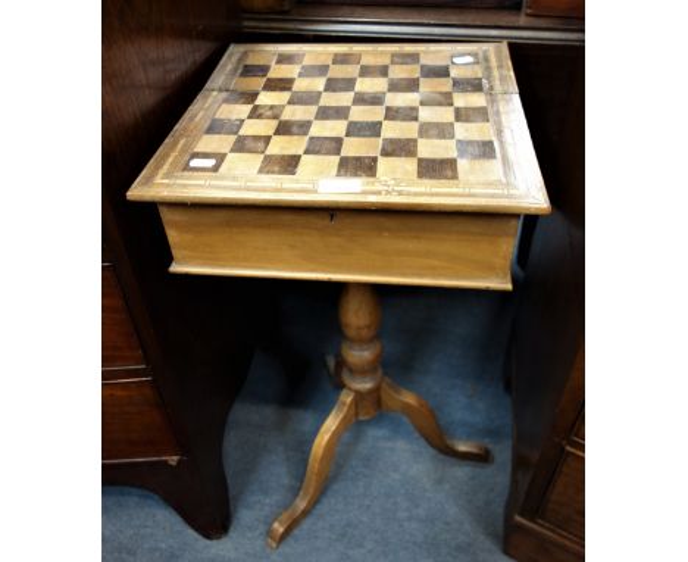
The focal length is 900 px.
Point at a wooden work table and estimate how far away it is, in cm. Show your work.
Pixel: (353, 193)
Edge pixels: (278, 542), (357, 47)
Apparent span = sqrt((357 - 278)^2 + (542 - 47)^2) = 501 px
Real span: about 67.0 cm
Distance from the camera = focal length * real span / apparent span = 900 * 67.0 / 501 = 120.4 cm
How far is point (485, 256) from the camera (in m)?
1.179
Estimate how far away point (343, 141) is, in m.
1.223
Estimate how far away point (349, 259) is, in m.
1.207
